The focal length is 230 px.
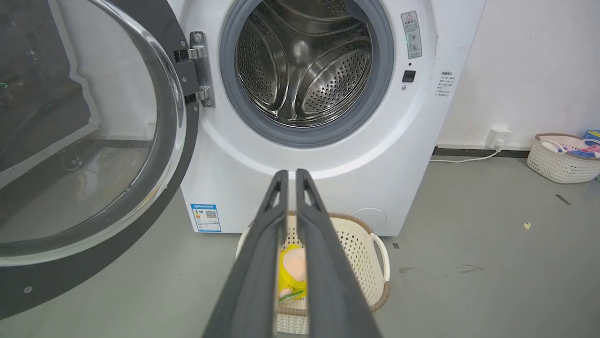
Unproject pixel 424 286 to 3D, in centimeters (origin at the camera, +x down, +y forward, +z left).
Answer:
(32.0, 58.3, -33.4)

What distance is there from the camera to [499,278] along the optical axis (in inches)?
23.52

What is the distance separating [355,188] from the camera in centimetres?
57.8

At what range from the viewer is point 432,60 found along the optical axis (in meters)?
0.427

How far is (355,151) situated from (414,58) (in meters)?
0.223

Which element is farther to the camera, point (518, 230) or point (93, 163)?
point (518, 230)

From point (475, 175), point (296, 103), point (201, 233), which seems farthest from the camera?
point (475, 175)

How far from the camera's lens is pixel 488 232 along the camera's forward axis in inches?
28.96

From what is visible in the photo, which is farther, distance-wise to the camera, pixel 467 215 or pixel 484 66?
pixel 484 66

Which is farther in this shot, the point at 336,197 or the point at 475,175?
the point at 475,175

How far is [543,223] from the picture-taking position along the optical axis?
0.759m

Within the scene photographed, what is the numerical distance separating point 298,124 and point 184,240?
49.5 centimetres

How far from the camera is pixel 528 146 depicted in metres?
1.113

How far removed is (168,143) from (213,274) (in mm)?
412

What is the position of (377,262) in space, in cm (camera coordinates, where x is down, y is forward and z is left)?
(21.1, 48.5, -17.2)

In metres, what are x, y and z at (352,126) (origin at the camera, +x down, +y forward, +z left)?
(-0.084, 0.510, -0.125)

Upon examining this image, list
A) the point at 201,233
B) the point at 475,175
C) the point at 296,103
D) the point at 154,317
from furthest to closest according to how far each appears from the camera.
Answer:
the point at 475,175, the point at 296,103, the point at 201,233, the point at 154,317

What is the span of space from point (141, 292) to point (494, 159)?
156.6 centimetres

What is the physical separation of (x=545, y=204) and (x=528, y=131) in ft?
1.414

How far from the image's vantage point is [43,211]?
0.863 ft

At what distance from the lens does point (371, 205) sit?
611 millimetres

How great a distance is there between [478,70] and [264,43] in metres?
0.898

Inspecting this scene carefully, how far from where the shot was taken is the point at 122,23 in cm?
25.0
